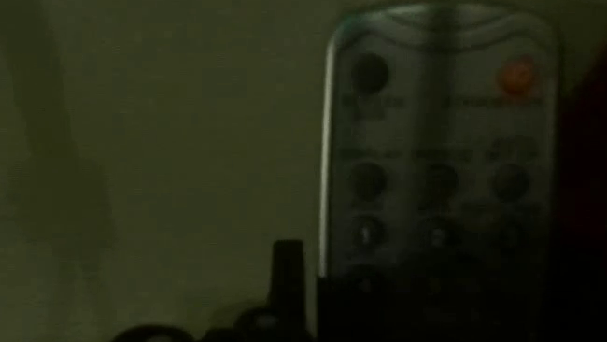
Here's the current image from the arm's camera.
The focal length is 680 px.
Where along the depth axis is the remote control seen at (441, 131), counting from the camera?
135 millimetres
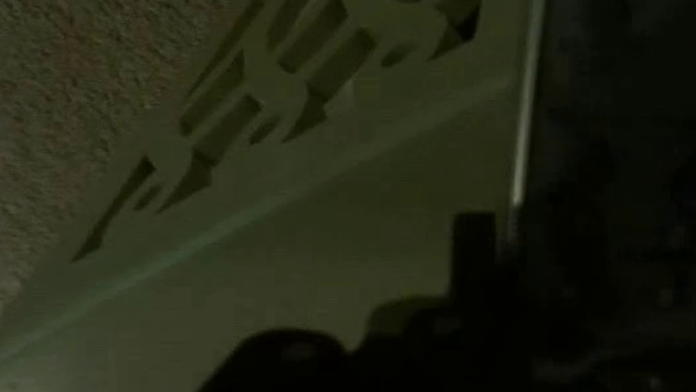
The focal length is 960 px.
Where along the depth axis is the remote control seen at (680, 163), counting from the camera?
130 millimetres
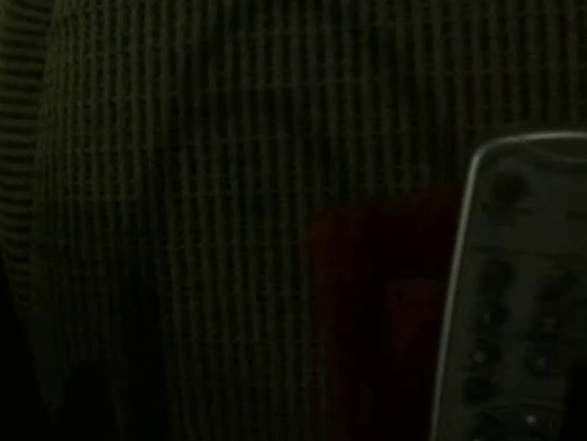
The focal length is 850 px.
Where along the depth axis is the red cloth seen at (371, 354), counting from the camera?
229 millimetres
